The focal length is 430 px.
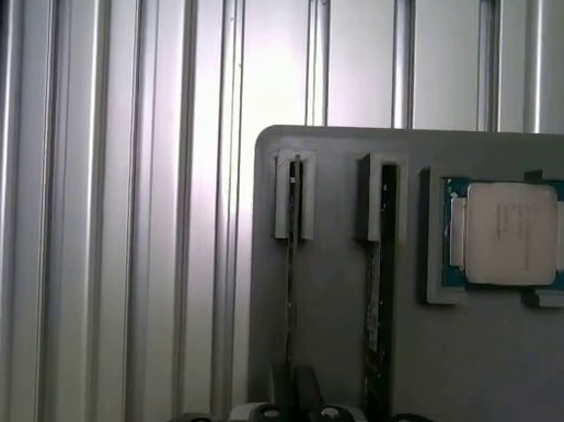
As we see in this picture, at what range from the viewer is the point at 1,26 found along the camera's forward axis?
192 mm

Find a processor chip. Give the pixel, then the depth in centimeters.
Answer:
[509,234], 18.2 centimeters

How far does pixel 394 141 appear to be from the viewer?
19.5cm

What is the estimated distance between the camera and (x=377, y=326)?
0.583 ft

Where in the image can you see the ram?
[291, 261]

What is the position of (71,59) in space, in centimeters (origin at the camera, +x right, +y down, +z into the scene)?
(-9.8, -7.1, 19.5)

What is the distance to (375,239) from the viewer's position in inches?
6.72

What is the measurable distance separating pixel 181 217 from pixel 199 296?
3.8 cm

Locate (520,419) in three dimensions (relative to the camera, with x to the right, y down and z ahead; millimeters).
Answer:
(105, 92, 193)

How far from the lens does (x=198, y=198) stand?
196 mm

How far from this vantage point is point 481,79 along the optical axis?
0.21 meters

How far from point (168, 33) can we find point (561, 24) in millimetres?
183

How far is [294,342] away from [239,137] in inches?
3.78

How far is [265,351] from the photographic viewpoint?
7.48 inches

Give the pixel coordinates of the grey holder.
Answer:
[335,332]

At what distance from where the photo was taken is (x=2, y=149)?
19.1cm

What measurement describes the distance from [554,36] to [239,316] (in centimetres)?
19.6
